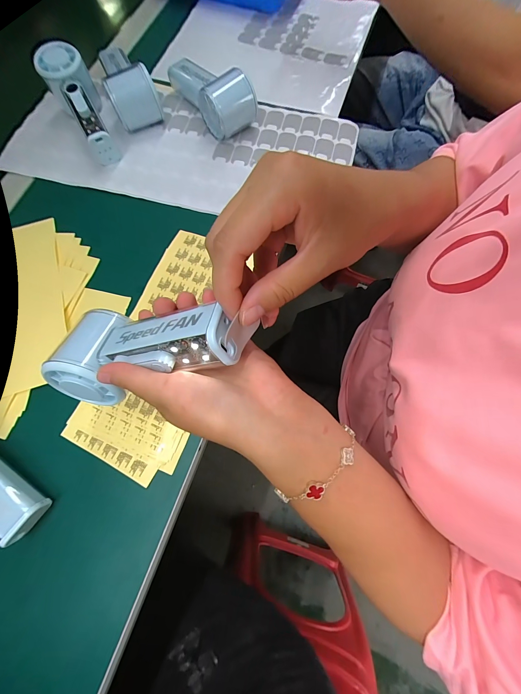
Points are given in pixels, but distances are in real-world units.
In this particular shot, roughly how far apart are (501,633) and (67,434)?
0.36 meters

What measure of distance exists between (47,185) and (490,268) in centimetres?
50.6

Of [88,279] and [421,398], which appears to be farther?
[88,279]

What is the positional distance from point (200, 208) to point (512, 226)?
1.031 ft

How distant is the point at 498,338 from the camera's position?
17.0 centimetres

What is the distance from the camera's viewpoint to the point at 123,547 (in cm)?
25.7

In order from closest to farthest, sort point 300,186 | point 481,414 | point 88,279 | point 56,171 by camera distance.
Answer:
point 300,186 < point 481,414 < point 88,279 < point 56,171

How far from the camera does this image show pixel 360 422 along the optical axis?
34.1cm

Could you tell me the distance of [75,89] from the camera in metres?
0.36

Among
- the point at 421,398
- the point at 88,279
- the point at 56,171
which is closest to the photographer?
the point at 421,398

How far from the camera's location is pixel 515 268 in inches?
6.47

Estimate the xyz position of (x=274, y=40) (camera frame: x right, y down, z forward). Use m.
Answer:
(0.022, -0.498, 0.451)

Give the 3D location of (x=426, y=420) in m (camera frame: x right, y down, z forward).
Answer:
(0.107, 0.047, 0.179)

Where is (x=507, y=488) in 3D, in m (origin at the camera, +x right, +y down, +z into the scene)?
(0.124, 0.071, 0.139)

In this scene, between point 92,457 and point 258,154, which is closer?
point 92,457

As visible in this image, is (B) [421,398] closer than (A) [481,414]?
No

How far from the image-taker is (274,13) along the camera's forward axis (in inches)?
18.03

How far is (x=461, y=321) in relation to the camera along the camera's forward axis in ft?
0.60

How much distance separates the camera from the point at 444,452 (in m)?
0.16

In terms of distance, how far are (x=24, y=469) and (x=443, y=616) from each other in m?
0.37

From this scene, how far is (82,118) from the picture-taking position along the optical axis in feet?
1.17

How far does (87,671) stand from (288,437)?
0.921 feet

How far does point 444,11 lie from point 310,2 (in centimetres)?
24.1
